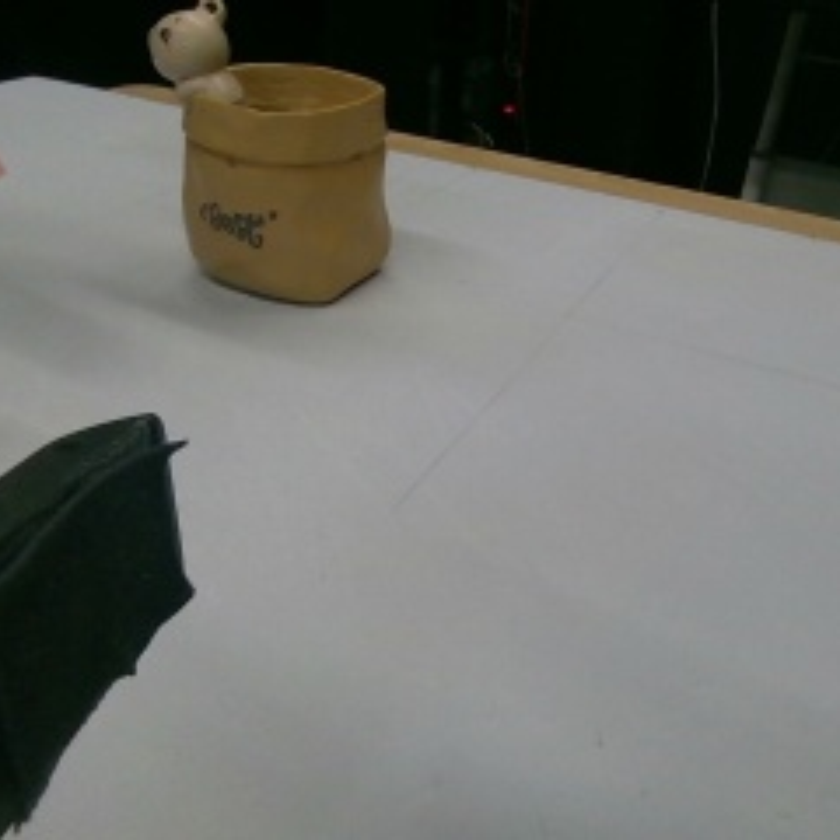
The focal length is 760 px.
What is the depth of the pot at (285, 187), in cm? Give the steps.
Real span ≈ 7.8 cm
Opposite edges: (184, 167), (384, 129)
Span in the image = √((384 − 184)² + (167 − 129)²) = 204 px
Depth = focal length × real span / span in the image = 760 × 7.8 / 204 = 29.1 cm
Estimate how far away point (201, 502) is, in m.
0.21
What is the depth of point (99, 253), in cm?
34.0
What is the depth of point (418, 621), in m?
0.18
